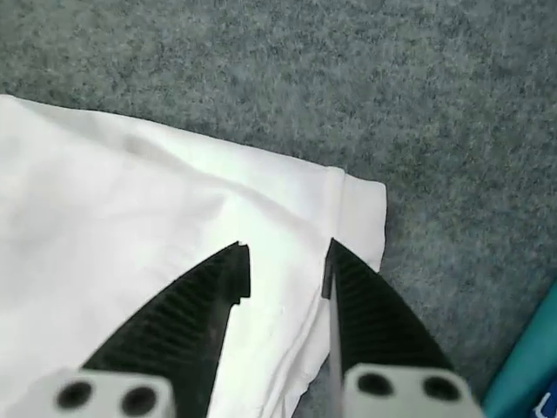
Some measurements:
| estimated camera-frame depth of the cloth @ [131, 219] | 19.4 centimeters |
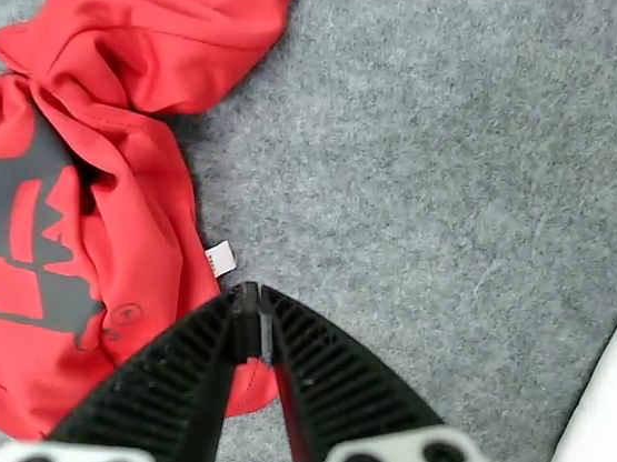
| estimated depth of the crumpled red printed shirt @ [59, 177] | 17.4 centimeters |
